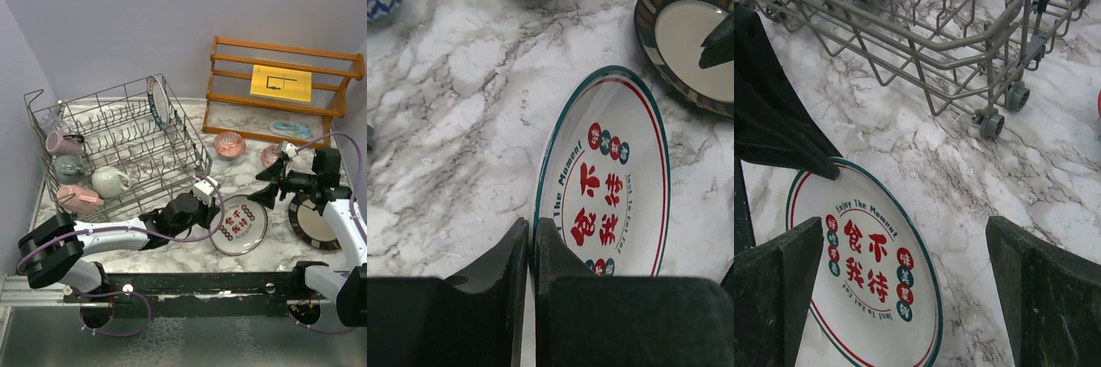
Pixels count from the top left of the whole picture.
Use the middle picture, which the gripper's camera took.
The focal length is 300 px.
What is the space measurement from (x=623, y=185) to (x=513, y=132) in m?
0.118

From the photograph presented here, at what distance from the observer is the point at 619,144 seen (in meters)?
0.238

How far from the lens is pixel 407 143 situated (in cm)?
26.6

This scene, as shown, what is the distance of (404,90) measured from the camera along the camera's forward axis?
0.925 feet

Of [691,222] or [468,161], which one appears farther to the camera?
[691,222]

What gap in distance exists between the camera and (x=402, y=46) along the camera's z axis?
0.974 ft

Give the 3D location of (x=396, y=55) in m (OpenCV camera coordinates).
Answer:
(-0.151, -0.126, 0.292)

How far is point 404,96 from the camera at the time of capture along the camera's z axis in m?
0.280

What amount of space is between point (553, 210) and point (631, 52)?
278mm

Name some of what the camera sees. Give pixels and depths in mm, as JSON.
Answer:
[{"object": "plate", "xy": [615, 191], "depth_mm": 238}]

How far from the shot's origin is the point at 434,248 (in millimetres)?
242

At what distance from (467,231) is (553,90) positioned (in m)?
0.173

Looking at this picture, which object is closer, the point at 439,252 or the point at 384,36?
the point at 439,252

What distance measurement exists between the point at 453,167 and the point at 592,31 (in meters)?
0.238

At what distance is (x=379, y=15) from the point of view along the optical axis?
0.885 ft

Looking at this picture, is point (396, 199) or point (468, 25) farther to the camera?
point (468, 25)

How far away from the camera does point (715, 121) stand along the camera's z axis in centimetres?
36.1

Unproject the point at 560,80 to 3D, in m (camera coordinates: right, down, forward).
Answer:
(0.010, -0.113, 0.328)
